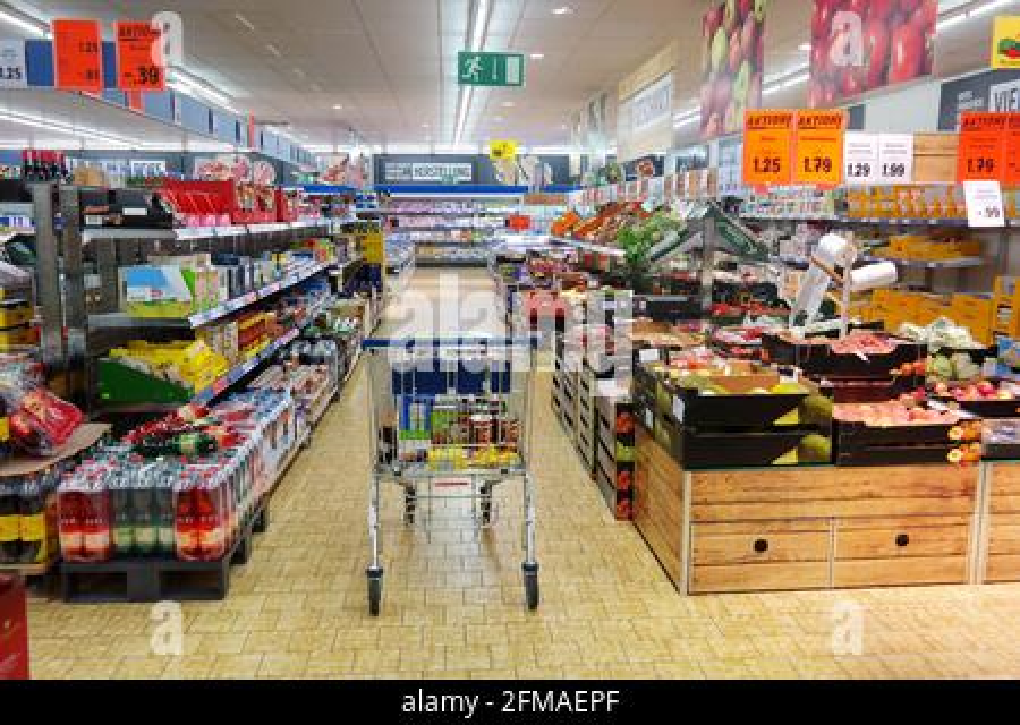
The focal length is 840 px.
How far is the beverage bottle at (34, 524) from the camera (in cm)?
367.6
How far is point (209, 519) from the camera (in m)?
3.66
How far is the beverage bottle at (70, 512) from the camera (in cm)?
362.1
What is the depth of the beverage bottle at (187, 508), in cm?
366.2
